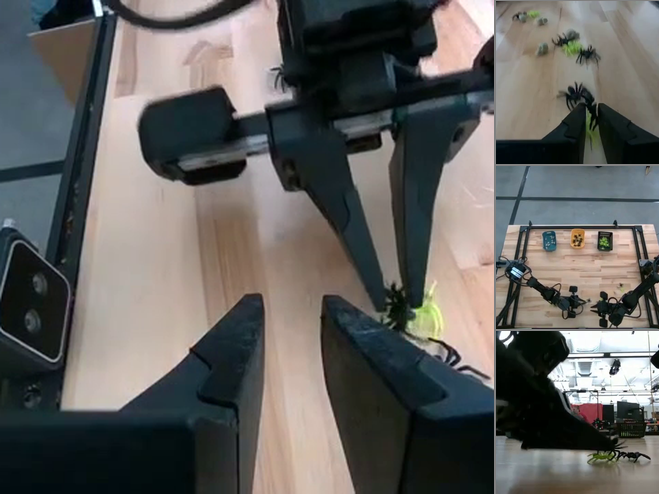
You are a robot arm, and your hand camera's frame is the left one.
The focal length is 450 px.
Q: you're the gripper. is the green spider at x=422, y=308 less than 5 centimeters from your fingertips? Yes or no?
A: No
